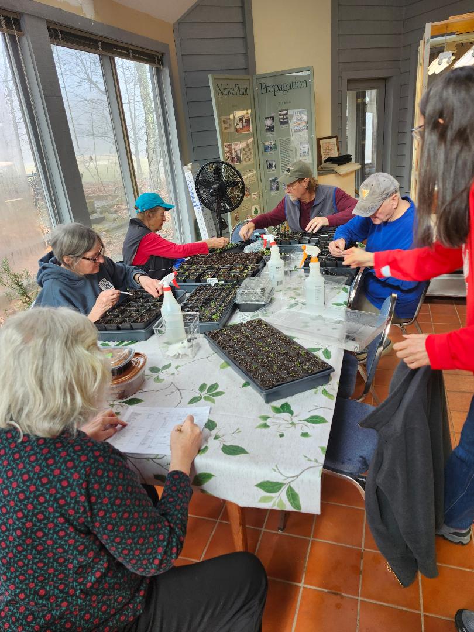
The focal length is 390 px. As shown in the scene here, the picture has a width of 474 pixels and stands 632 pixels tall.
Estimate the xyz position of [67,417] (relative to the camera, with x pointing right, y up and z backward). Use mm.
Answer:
(-363, -217, -840)

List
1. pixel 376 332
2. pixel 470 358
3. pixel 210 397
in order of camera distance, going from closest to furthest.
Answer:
pixel 470 358 < pixel 210 397 < pixel 376 332

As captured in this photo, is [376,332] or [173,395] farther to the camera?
[376,332]

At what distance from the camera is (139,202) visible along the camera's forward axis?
2.84 metres

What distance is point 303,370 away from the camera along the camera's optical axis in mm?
1302

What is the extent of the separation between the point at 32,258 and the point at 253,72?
363cm

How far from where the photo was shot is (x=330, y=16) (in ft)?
15.8

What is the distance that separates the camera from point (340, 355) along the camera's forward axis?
1481 mm

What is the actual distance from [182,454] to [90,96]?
11.5ft

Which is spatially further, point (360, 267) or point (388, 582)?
point (360, 267)

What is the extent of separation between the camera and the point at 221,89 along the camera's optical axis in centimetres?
427

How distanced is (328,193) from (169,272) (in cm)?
150

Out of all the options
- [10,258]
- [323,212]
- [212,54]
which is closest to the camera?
[10,258]

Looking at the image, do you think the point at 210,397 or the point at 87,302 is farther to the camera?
the point at 87,302

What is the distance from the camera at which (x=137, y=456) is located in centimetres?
111

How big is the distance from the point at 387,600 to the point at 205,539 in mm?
745

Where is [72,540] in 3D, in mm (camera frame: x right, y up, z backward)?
(-340, -464, -814)

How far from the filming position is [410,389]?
105 centimetres

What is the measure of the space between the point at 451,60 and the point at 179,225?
3199 mm

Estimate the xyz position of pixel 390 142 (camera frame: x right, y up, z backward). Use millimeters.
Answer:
(2164, 2444, -5547)

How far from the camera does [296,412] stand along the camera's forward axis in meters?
1.19

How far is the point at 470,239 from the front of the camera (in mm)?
1089

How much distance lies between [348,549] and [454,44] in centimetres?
411
